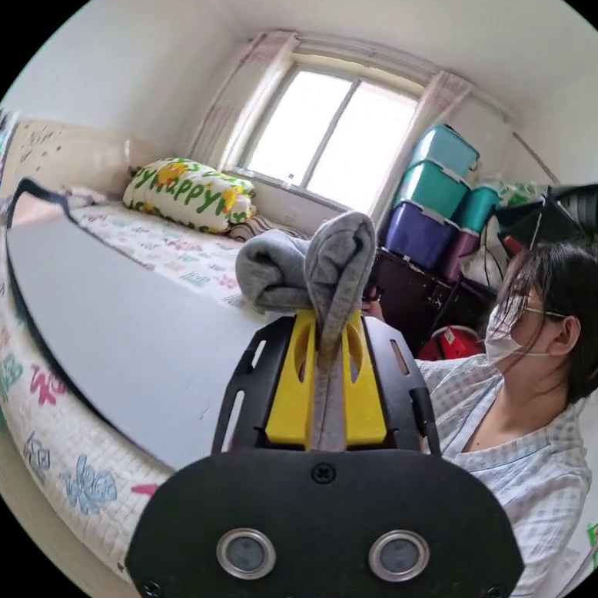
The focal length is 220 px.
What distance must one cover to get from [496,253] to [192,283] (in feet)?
4.69

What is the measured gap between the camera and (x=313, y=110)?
1.72 metres

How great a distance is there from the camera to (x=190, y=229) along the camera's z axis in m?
1.43

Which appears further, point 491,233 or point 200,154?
point 200,154

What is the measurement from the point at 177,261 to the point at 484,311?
1745 millimetres

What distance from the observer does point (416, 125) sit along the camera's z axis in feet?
4.21

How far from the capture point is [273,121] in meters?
1.83

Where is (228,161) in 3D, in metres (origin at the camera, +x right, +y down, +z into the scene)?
(-0.733, -1.347, 1.860)

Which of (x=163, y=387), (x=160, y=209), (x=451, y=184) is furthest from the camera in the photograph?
(x=160, y=209)

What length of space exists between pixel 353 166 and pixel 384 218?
0.75m

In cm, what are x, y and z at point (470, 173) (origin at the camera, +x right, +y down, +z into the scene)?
(126.1, -98.3, 114.2)

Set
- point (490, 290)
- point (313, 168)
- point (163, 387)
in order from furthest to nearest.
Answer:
point (313, 168), point (490, 290), point (163, 387)

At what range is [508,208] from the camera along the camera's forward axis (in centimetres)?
70.5

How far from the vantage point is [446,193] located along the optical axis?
1.06m

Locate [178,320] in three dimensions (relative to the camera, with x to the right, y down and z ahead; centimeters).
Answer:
(-28.7, 4.8, 47.5)

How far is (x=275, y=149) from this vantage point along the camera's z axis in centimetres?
190.6

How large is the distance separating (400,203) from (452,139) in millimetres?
613

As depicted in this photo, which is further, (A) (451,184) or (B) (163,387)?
(A) (451,184)

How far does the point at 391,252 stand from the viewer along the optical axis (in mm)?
1214

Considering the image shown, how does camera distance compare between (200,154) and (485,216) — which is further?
(200,154)

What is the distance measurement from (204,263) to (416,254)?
1.18m

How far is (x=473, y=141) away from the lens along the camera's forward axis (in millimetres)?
1173

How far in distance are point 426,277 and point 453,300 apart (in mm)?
227
